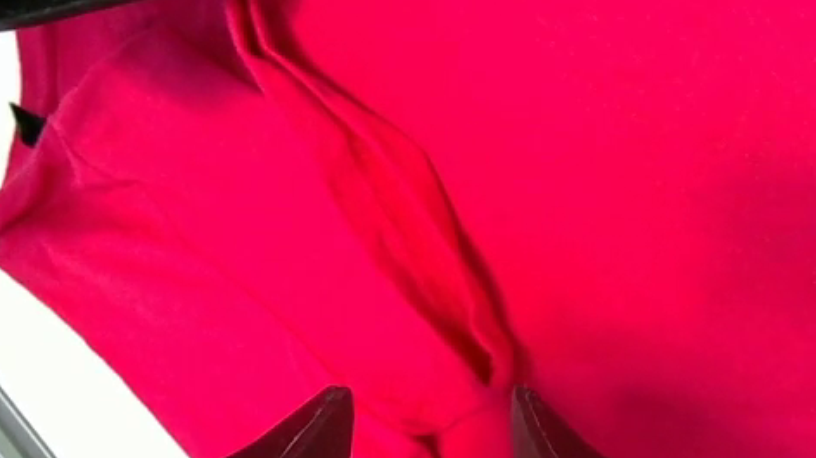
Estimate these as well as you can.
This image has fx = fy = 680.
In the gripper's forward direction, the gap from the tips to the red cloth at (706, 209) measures 5.3 cm.
